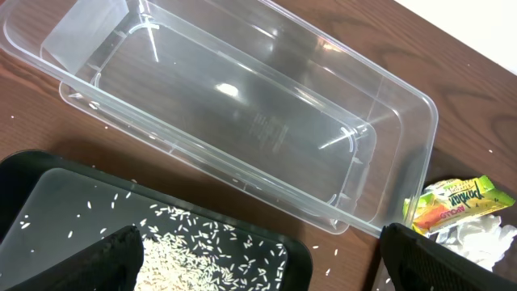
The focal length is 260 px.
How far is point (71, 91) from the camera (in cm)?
25.6
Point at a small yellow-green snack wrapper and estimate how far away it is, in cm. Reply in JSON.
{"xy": [456, 200], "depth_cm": 32.1}
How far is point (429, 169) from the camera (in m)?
0.334
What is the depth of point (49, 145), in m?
0.245
